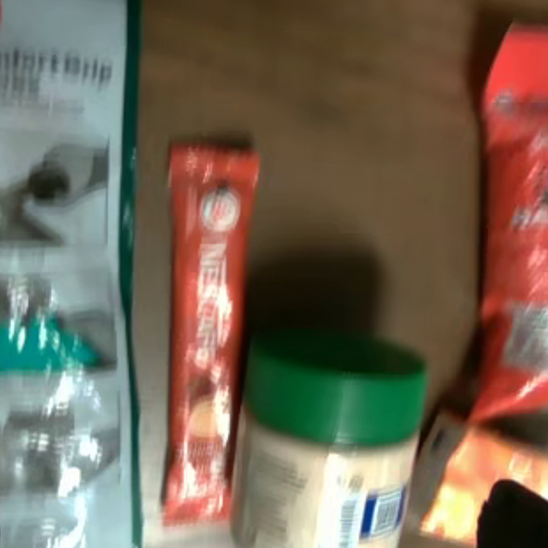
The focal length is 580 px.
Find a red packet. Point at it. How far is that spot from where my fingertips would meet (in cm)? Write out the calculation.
Where the fingertips would meet: at (228, 511), depth ~ 9.5 cm
Red packet: at (213, 175), depth ~ 21.2 cm
Ahead = object depth - fingertip depth = 21.2 - 9.5 = 11.7 cm
Right of the fingertips ~ -0.7 cm
Down from the fingertips ~ -8.2 cm
Total distance = sqrt(ahead**2 + right**2 + down**2) = sqrt(11.7**2 + (-0.7)**2 + (-8.2)**2) = 14.3 cm
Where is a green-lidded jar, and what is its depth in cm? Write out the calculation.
Position in the image: (333, 384)
Edge pixels: (238, 452), (408, 476)
Apparent size = sqrt((408 - 238)**2 + (476 - 452)**2) = 172 px
Actual size ~ 5.9 cm
Distance = focal length * actual size / apparent size = 580 * 5.9 / 172 = 19.9 cm
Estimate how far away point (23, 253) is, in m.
0.196
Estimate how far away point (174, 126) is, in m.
0.212
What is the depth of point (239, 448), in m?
0.213
